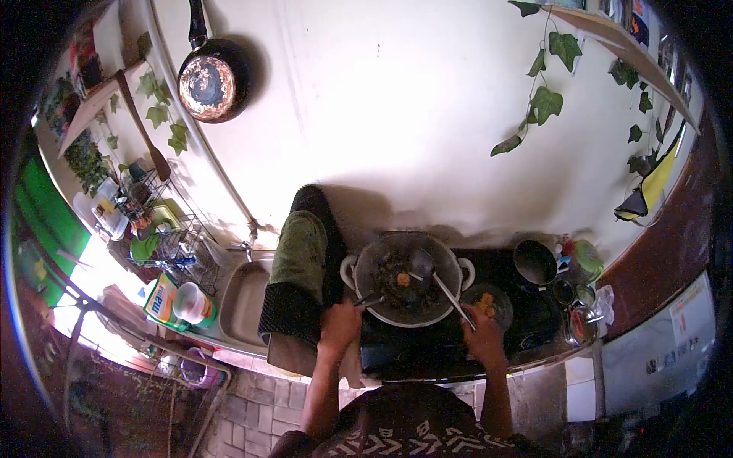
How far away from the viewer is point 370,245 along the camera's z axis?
0.742m

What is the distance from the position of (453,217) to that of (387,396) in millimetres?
621

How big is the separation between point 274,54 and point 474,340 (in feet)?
2.338

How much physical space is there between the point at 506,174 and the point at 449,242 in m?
0.299

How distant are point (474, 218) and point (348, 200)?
0.403 m

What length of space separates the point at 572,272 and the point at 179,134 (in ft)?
4.757

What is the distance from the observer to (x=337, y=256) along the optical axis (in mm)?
668

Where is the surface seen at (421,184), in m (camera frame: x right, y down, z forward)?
(0.144, -0.146, 0.641)

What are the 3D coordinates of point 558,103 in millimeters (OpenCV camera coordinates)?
(335, -237, 264)

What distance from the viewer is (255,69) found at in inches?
14.00

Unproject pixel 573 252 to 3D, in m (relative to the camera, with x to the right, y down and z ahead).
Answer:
(0.839, 0.066, 0.692)

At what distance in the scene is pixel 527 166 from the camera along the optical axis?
0.574m

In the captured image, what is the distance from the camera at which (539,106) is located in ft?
0.971

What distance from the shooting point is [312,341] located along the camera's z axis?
0.419 metres

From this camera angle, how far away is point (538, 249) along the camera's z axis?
72.0cm

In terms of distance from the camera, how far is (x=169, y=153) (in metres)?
0.506

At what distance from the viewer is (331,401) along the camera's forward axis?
381 mm

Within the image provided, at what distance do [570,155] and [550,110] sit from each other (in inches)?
16.95
